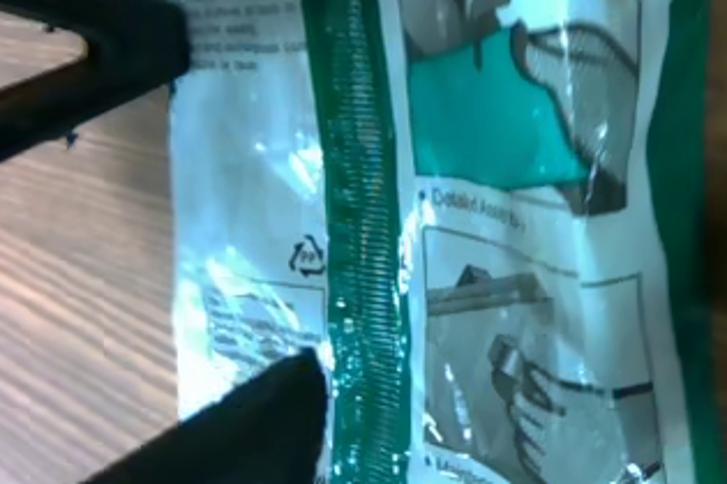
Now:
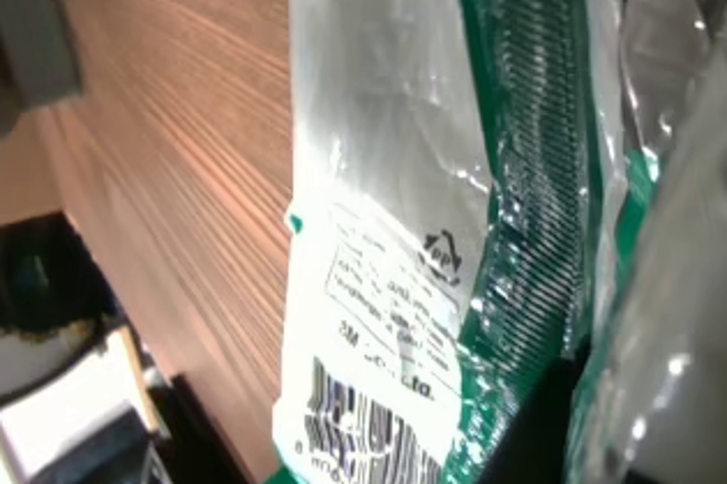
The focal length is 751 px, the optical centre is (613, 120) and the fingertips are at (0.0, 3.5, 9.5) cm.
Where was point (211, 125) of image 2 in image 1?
out of view
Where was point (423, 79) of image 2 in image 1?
[272, 135]
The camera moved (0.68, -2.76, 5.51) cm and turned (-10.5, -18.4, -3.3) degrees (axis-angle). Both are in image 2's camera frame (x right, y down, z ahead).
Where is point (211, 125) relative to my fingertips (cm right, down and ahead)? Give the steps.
Match in image 1: out of view, so can't triangulate
Estimated depth ≈ 22.4 cm
Right of the camera = (x − centre x) × depth ÷ focal length = (211 − 613) × 22.4 ÷ 751 = -12.0 cm
Down from the camera = (y − centre y) × depth ÷ focal length = (125 − 120) × 22.4 ÷ 751 = 0.1 cm
Offset = (right, down, depth) − fingertips = (-12.0, 0.1, 22.4) − (0.0, 3.5, 9.5) = (-12.0, -3.4, 12.9) cm
Would the fingertips close on that exact spot? no
